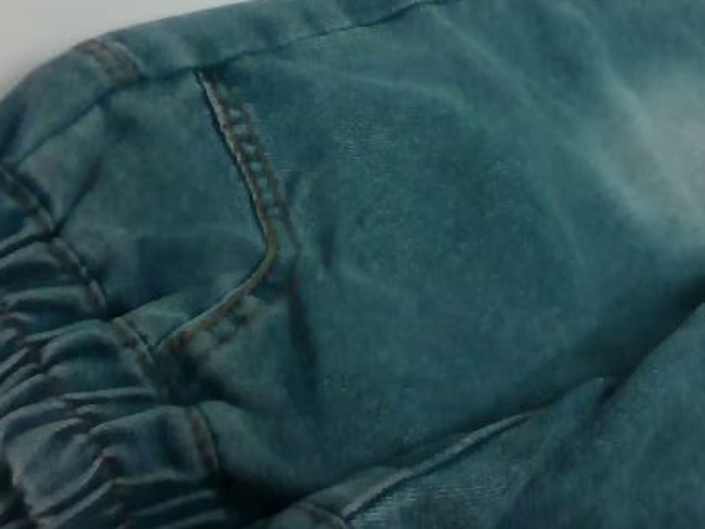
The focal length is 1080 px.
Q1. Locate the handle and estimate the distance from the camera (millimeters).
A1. There isn't a handle in this view.

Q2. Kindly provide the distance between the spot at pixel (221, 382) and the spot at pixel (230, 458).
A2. about 19 millimeters

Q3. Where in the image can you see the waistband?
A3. (9, 426)

